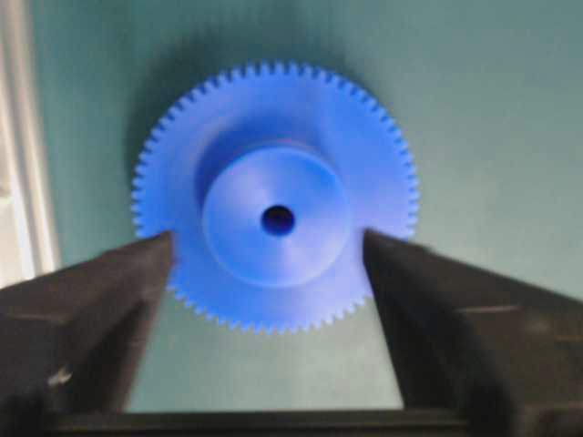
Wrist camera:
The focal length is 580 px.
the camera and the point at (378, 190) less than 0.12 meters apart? No.
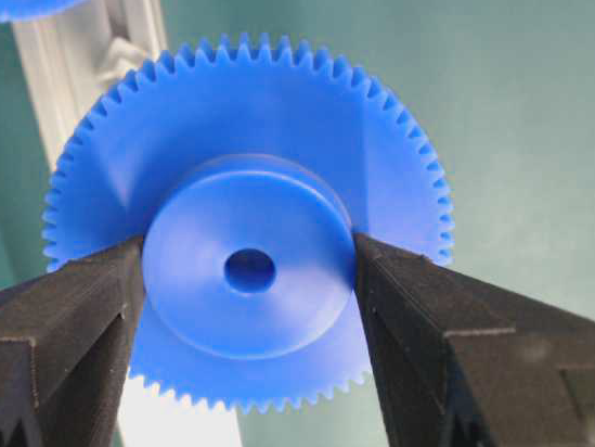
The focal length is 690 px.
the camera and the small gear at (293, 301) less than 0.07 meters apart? No.
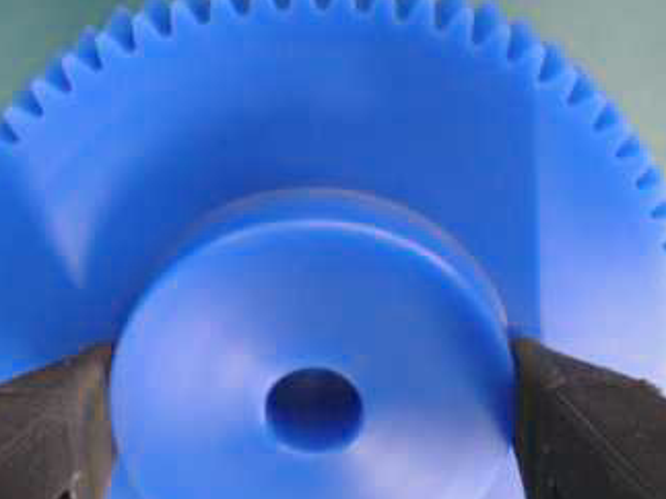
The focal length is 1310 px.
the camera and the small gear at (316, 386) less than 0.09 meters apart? No.
